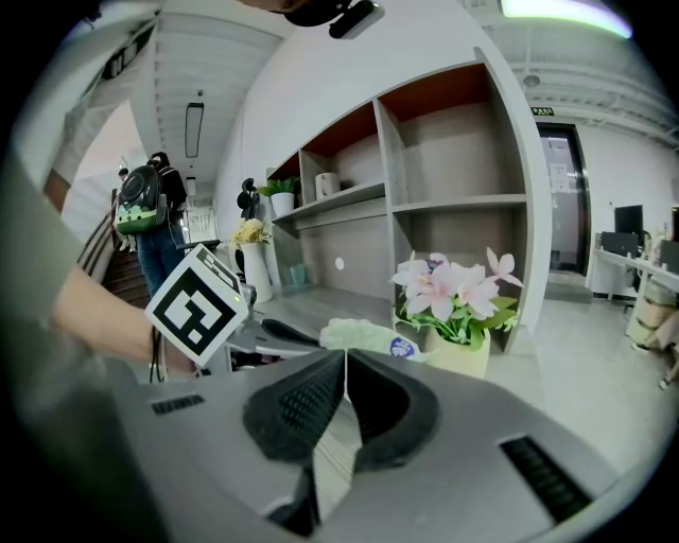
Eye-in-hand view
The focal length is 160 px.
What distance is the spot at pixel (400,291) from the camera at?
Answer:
36.7 centimeters from the camera.
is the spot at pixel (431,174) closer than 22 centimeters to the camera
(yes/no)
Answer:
No.
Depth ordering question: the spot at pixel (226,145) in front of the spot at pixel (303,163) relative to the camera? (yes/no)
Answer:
No.
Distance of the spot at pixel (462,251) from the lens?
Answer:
That's 33.6 centimeters.
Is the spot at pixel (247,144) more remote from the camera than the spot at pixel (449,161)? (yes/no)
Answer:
Yes.
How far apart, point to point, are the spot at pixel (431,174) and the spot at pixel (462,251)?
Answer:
20.9 centimeters or so.
